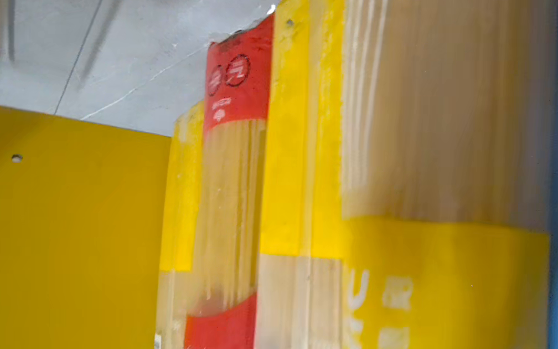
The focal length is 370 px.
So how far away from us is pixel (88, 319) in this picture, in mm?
312 millimetres

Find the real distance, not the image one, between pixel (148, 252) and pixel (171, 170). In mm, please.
69 millimetres

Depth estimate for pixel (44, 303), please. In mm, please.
301 millimetres

